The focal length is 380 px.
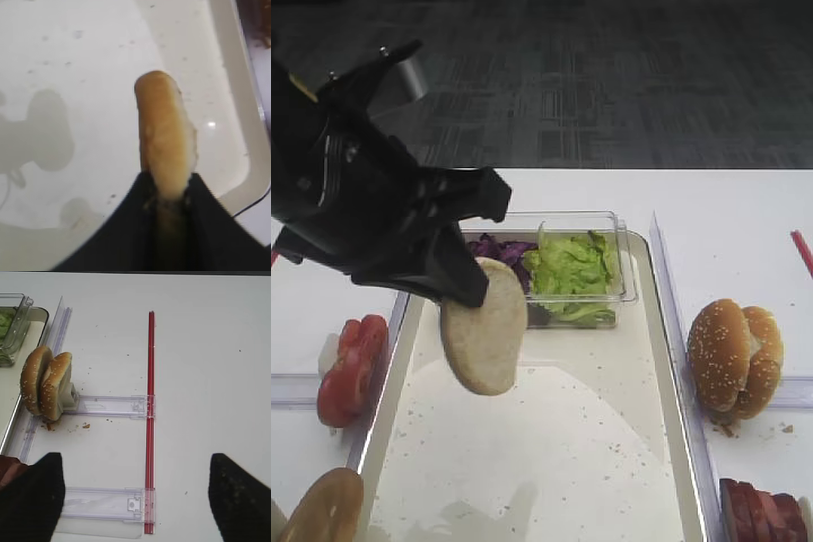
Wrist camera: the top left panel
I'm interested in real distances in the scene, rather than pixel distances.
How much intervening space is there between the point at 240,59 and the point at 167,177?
0.768 feet

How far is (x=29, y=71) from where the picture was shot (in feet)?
0.886

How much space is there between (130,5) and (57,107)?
0.316 ft

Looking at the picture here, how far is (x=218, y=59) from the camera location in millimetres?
324

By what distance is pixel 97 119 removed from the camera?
0.291 m

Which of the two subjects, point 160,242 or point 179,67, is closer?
point 160,242

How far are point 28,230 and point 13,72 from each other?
0.112 m

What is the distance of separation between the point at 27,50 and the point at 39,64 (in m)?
0.012

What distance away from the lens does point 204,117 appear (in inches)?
12.78

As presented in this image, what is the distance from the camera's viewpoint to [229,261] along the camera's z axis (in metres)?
0.069

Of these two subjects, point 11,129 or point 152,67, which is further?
point 152,67

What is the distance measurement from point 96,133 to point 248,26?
157 millimetres

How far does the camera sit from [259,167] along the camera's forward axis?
340 mm

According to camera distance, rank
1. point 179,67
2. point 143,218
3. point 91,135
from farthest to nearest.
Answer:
point 179,67, point 91,135, point 143,218

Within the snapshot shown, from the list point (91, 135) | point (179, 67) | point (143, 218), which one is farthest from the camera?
point (179, 67)

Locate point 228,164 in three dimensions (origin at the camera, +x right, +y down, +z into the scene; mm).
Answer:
(85, 27, 339)

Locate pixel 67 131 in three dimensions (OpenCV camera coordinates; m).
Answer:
(-0.050, -0.003, 0.284)

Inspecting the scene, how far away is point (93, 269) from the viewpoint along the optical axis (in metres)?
0.069

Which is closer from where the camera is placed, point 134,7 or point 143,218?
point 143,218

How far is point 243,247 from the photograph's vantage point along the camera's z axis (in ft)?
0.244

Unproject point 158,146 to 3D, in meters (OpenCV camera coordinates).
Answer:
(0.007, 0.003, 0.110)

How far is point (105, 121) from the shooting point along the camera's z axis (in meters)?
0.293

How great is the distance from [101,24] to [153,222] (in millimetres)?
215
